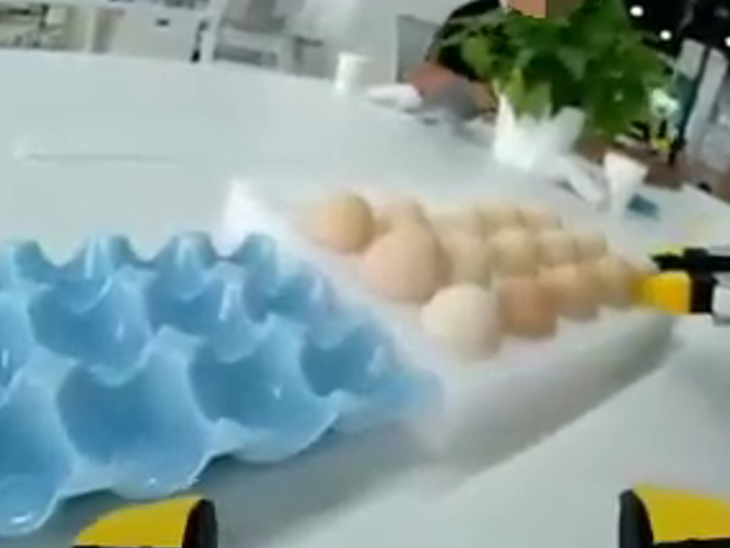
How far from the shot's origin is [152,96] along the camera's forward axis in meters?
0.685

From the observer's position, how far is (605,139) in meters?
0.836

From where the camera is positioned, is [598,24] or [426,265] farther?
[598,24]

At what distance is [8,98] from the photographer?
0.521 metres

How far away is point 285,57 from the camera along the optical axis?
2926mm

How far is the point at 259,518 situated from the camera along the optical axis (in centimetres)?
17.5

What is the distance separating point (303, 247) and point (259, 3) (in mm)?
3013

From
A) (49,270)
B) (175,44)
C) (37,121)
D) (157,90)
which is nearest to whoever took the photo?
(49,270)

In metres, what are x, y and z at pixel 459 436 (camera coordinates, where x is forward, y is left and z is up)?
(0.230, -0.041, -0.072)

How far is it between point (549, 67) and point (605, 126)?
0.159m

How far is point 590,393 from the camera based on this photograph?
294 millimetres

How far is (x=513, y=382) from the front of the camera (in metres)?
0.243

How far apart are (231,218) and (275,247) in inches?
3.06

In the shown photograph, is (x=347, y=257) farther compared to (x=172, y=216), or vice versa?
(x=172, y=216)

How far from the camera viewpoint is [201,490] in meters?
0.177

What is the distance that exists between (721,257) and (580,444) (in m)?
0.236

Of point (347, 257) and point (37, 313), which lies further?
point (347, 257)

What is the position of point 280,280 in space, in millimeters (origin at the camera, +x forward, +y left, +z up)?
(268, 42, -3)

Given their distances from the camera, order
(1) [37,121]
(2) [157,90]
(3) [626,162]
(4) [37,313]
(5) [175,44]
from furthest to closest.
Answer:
(5) [175,44], (3) [626,162], (2) [157,90], (1) [37,121], (4) [37,313]

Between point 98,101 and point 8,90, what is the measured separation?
0.418ft

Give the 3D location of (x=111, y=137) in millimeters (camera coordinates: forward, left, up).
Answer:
(491, 256, 133)

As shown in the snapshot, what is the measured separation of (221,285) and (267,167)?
0.996 feet

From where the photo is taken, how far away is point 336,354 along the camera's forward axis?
0.230 meters
